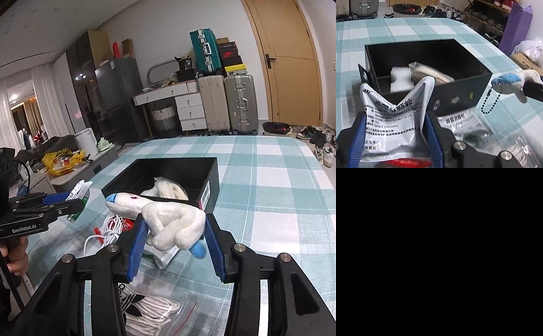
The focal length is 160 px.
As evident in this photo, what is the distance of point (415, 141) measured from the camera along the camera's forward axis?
11.9cm

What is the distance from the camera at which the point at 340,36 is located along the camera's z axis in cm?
37.9

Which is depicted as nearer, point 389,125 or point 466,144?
point 466,144

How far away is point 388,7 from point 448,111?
2.278 m

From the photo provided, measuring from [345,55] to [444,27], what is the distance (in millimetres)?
377

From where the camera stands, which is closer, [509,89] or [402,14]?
[509,89]

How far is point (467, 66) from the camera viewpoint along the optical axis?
291 mm

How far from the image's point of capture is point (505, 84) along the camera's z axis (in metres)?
0.153

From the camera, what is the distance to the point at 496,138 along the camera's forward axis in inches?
9.72

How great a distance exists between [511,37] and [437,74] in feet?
4.410

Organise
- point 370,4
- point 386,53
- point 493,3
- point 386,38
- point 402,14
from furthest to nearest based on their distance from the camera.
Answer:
point 370,4 → point 493,3 → point 402,14 → point 386,38 → point 386,53

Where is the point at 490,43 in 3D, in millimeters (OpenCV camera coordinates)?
(190, -139, 549)

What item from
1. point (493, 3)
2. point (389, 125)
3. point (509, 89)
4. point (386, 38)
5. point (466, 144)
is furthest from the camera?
point (493, 3)

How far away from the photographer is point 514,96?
345 mm

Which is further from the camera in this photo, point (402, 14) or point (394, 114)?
point (402, 14)

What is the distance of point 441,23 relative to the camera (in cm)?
60.2

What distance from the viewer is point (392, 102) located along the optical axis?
176mm

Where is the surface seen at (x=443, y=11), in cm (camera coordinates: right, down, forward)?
(8.4, -94.0, 196.7)

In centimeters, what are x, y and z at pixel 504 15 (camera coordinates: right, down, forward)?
(72.8, -68.8, 151.5)

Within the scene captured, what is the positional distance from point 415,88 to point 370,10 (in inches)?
74.51

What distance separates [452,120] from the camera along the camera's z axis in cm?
24.5

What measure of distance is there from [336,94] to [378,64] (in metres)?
0.091

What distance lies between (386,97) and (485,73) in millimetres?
166
